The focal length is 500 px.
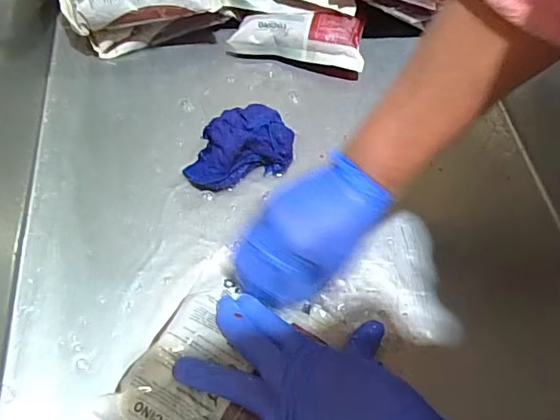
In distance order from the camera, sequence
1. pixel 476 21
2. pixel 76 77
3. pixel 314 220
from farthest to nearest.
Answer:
pixel 76 77
pixel 314 220
pixel 476 21

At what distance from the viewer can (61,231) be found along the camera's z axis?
423 millimetres

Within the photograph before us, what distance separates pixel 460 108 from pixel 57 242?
0.329 meters

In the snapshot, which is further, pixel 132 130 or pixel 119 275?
pixel 132 130

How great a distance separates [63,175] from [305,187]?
228 mm

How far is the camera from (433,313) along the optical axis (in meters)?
0.400

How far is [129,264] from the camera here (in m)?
0.419

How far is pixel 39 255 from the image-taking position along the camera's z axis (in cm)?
40.8

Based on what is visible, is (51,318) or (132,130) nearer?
(51,318)

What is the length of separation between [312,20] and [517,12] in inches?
11.35

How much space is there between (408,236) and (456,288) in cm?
20.1

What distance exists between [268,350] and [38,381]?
0.564 feet

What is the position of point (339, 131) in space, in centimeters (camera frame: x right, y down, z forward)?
(5.9, -7.8, 49.9)

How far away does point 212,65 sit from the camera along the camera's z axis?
21.31 inches

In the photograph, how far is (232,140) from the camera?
1.419 ft

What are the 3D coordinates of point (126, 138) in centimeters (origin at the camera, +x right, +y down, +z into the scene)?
(-14.9, -7.0, 48.7)

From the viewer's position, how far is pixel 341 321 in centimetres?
39.8

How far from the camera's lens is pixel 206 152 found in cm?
46.1

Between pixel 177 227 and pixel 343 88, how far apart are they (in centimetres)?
23.5

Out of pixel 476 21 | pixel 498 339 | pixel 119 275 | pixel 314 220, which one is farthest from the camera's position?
pixel 498 339

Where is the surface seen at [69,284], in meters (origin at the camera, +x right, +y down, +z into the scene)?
(-0.169, 0.059, 0.401)

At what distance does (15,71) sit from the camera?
1.704 feet

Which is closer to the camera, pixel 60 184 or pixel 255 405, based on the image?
pixel 255 405
